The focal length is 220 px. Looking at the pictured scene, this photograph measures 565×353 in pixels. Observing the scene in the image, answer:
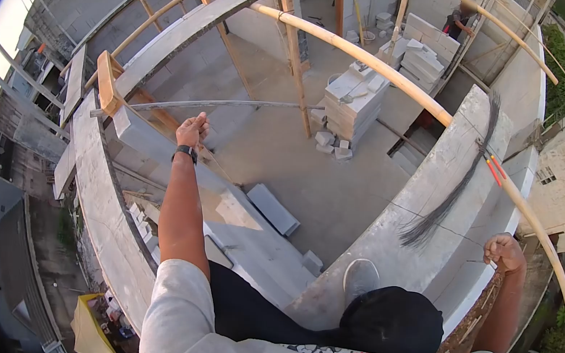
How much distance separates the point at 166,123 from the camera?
6.567ft

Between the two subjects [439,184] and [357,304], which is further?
[439,184]

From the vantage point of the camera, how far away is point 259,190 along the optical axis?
231.5 cm

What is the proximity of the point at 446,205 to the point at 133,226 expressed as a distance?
3.957ft

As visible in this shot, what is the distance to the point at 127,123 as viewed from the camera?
2.739 ft

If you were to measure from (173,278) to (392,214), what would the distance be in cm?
65.0

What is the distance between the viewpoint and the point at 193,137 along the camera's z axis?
1.772 feet

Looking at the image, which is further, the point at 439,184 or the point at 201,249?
the point at 439,184

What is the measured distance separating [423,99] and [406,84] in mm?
103

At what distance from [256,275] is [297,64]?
4.836 ft

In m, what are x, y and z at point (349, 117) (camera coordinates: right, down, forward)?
(0.629, -0.555, 1.985)

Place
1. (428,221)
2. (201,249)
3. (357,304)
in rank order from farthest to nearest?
(428,221) > (357,304) > (201,249)

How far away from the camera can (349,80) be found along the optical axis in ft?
6.390

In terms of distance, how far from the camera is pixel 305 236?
233.7 centimetres

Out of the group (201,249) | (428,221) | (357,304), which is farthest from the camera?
(428,221)

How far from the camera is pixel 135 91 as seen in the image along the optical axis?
111.9cm

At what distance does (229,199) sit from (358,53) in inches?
58.15

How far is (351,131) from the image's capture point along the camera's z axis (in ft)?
7.356

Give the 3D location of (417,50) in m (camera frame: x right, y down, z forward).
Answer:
(1.799, -1.708, 2.252)

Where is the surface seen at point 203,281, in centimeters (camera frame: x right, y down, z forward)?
(-12.3, 16.1, 29.9)

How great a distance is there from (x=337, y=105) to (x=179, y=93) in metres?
1.539

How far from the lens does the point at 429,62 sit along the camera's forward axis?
2179 millimetres
